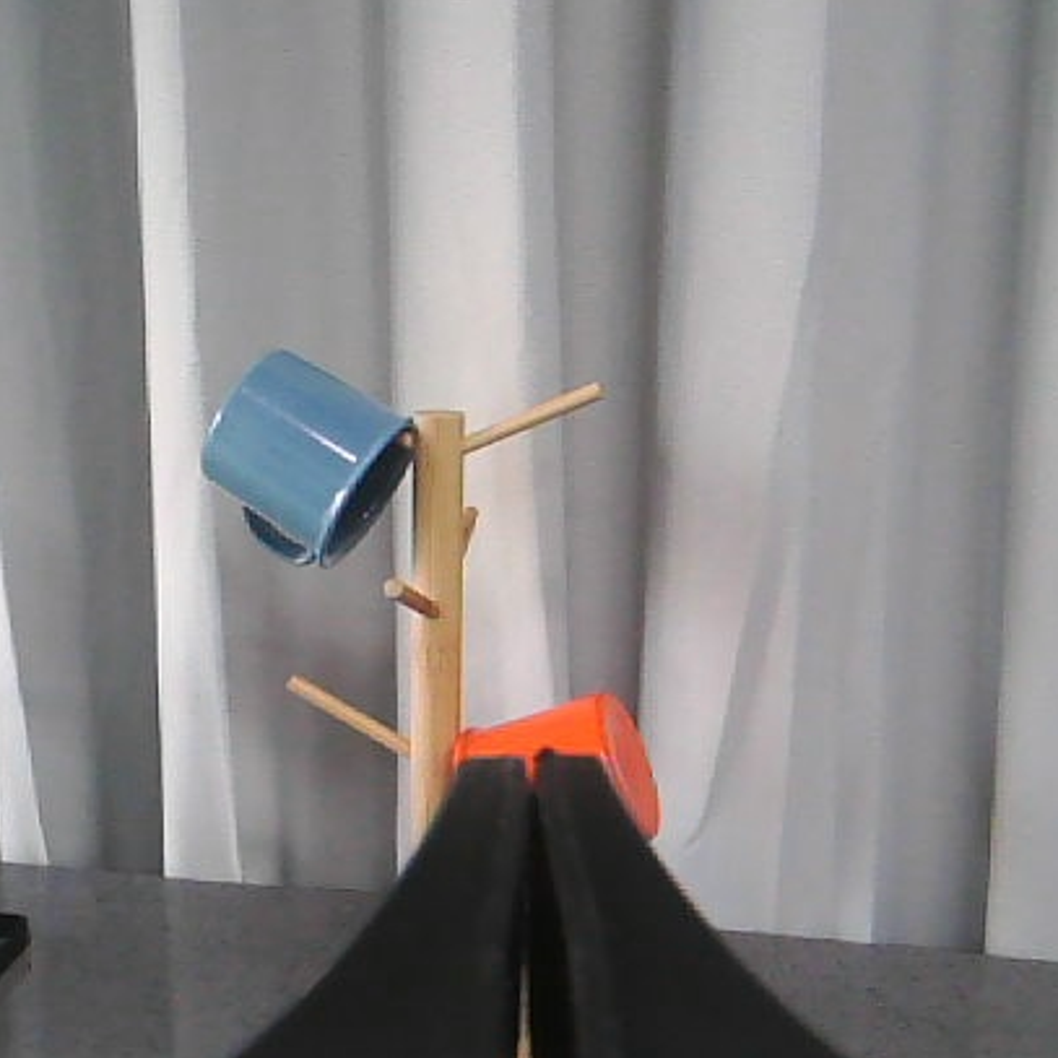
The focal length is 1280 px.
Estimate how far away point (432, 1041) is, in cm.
7.0
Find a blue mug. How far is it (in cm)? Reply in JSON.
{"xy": [305, 451], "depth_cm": 54.0}
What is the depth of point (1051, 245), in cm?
58.6
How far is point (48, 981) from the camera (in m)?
0.64
